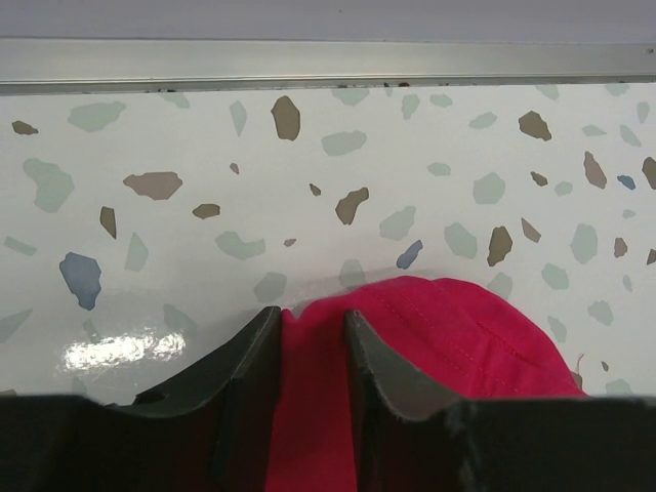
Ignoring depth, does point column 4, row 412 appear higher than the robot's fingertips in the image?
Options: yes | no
no
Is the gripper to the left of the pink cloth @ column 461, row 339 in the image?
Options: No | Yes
Yes
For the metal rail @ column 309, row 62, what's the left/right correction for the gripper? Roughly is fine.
3 mm left.
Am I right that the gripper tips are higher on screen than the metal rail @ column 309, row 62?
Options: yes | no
no
